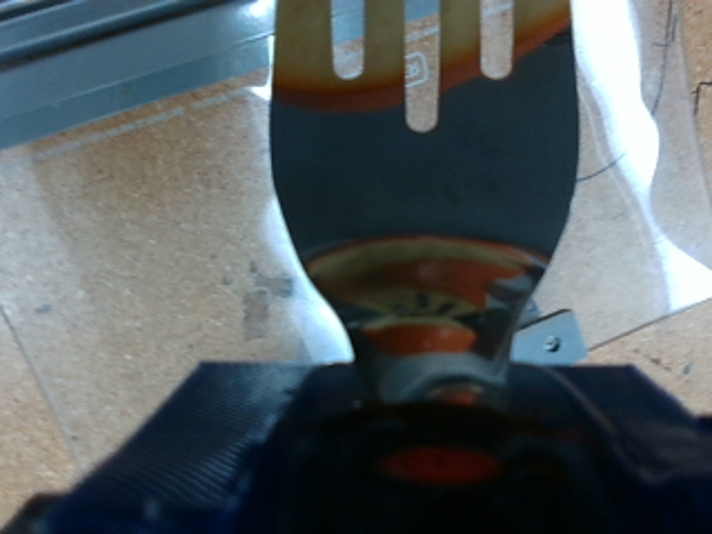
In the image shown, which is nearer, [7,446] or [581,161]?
[7,446]

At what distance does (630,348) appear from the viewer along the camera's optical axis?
367 mm

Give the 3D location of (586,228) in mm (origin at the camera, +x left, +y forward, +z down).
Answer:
(-112, 350, -19)

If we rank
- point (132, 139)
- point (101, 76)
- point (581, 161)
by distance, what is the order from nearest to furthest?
point (101, 76) < point (132, 139) < point (581, 161)

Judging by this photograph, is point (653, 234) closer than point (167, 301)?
No

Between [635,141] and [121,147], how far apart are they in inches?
9.76

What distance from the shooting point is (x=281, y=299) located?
315 millimetres

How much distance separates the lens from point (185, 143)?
29.4cm

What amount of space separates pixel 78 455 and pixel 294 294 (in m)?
0.12

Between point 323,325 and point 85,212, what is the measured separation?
11.6cm

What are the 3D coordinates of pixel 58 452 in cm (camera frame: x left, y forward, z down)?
(13.5, 30.1, 8.2)

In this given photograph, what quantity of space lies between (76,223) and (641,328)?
0.936ft

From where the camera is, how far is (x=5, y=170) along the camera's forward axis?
27.8cm

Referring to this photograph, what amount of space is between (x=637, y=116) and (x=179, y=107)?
0.22m

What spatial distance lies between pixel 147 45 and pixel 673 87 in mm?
262

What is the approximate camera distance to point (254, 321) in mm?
314

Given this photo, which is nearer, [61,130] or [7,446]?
[61,130]

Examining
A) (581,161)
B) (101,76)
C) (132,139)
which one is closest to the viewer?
(101,76)

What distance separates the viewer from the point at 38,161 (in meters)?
0.28

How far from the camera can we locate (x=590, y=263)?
354 millimetres

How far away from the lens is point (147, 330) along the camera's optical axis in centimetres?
30.2

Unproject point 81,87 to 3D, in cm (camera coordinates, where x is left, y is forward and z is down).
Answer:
(9.1, 21.7, -5.6)

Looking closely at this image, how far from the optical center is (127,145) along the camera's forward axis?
11.35 inches
